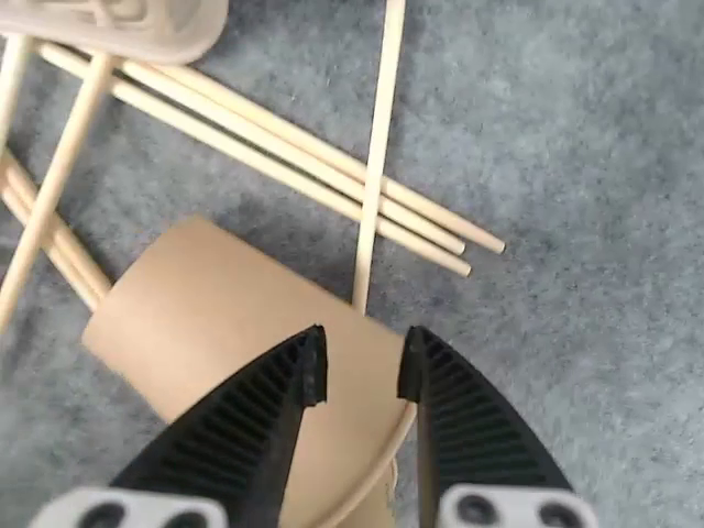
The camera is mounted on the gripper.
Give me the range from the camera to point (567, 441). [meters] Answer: 0.235
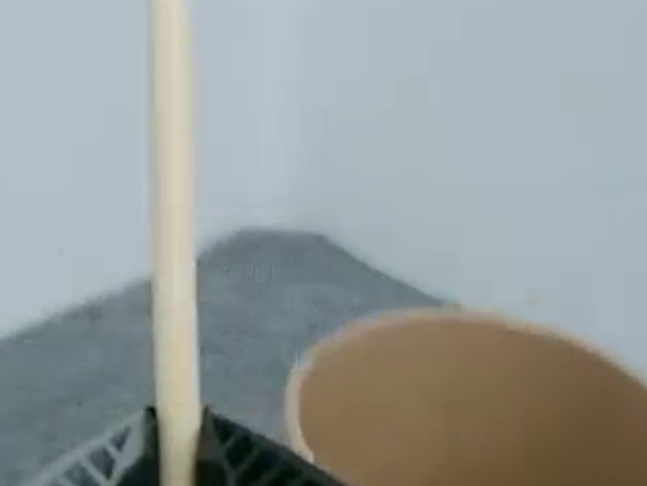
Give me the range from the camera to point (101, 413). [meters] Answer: 0.465
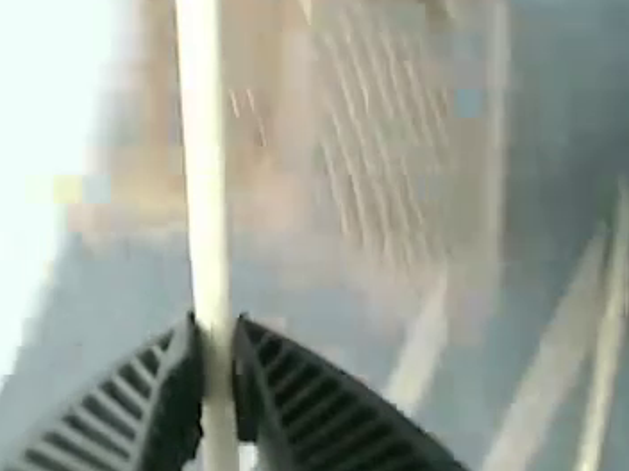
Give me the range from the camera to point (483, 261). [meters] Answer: 0.356
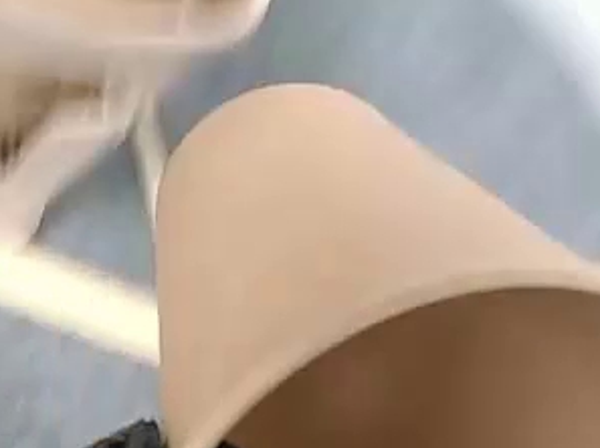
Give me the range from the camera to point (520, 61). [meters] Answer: 0.444
